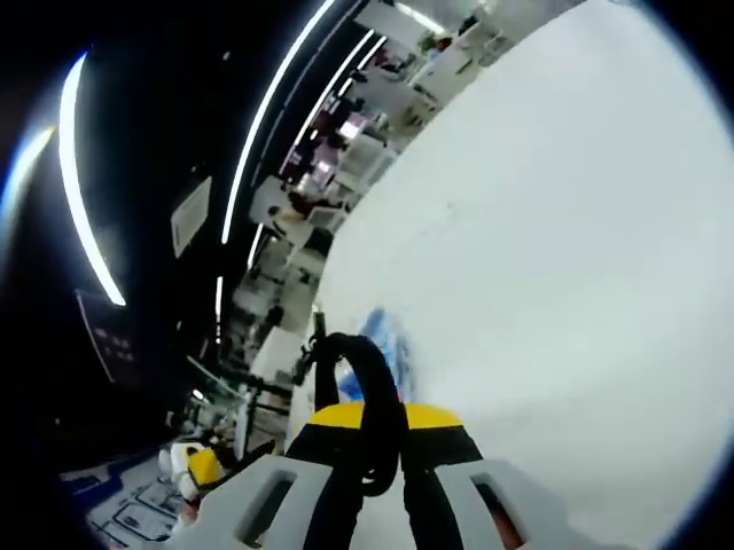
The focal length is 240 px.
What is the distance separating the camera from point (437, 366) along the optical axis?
10.86 inches

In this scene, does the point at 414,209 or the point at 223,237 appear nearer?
the point at 414,209

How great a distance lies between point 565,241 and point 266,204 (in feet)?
18.091

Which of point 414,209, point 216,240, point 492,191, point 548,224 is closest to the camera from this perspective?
point 548,224

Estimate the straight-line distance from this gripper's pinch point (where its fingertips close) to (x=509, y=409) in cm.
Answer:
12.4

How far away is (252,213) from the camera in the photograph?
4.616m

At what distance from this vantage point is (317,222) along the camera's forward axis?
9.960 ft

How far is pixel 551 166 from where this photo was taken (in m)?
0.225

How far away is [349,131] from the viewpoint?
285.1 centimetres

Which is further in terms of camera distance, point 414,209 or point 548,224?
point 414,209

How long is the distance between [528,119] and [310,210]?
2.855m

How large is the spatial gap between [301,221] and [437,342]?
332.1 cm

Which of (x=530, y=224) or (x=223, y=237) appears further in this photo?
(x=223, y=237)

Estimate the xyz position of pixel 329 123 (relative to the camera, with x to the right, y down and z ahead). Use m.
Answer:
(-0.676, -2.180, 2.669)

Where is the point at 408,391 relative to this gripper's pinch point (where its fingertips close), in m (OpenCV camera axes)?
(0.025, 0.078, 0.157)

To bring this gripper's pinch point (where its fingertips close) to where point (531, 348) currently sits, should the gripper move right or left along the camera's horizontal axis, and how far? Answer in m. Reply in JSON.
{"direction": "right", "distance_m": 0.124}

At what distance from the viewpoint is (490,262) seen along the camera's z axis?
272mm

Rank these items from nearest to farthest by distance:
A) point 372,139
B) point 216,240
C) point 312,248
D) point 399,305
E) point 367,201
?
point 399,305 < point 367,201 < point 372,139 < point 312,248 < point 216,240

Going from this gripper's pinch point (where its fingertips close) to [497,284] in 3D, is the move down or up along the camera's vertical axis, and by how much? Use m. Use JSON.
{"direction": "up", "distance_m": 0.057}

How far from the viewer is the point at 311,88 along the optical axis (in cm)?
359.3

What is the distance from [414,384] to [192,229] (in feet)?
11.987

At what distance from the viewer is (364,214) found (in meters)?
0.905

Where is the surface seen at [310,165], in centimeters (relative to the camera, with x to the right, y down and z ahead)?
(-107.0, -184.2, 327.9)

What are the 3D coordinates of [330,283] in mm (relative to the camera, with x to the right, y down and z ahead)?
(-182, -8, 883)

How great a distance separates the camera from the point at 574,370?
13.8cm

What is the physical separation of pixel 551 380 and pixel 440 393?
0.129 meters

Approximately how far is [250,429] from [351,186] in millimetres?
3643
